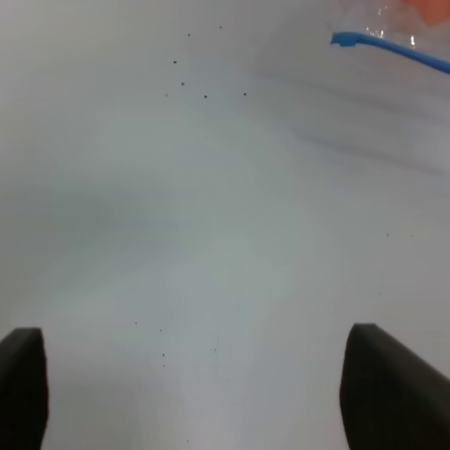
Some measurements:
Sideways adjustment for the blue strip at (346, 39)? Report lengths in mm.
right by 144 millimetres
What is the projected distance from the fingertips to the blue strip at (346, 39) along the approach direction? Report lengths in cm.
roughly 42.1 centimetres
